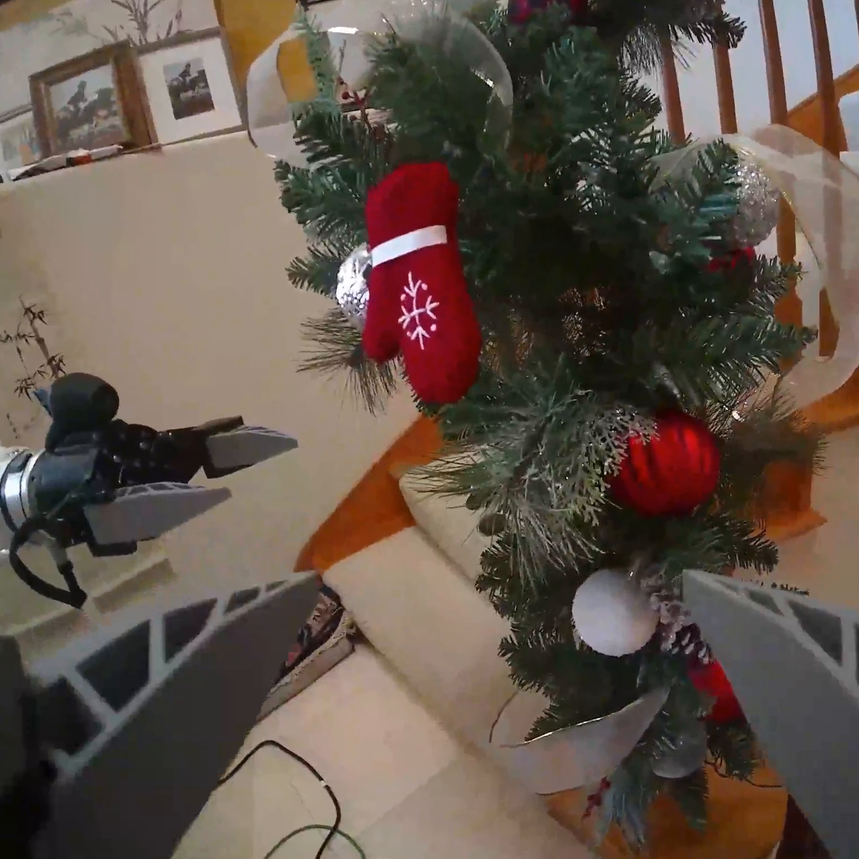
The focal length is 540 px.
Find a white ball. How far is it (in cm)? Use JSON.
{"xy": [612, 613], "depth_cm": 41.2}
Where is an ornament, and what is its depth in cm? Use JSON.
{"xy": [350, 291], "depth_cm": 40.4}
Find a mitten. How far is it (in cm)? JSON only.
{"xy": [419, 303], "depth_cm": 28.7}
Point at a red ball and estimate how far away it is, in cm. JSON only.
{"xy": [666, 475], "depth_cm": 33.9}
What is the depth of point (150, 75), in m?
1.35
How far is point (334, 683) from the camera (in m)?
1.55
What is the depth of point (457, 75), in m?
0.39
